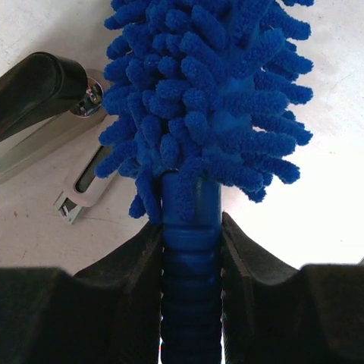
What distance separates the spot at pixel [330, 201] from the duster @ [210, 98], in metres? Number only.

0.145

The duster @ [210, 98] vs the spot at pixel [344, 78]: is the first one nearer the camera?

Yes

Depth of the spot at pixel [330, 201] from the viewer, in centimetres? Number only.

20.3

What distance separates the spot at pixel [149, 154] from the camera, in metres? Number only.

0.115

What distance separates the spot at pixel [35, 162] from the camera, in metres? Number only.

0.225

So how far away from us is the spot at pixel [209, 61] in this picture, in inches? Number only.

4.0

